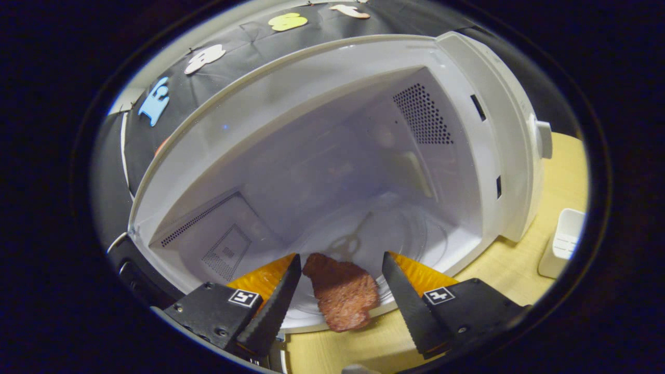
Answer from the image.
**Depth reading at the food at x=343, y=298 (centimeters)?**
14.0 centimeters

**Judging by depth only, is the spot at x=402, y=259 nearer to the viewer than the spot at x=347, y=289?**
yes

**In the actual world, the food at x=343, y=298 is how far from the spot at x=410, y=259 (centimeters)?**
8.6 centimeters

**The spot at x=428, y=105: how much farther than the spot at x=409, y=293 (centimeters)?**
3.2 centimeters

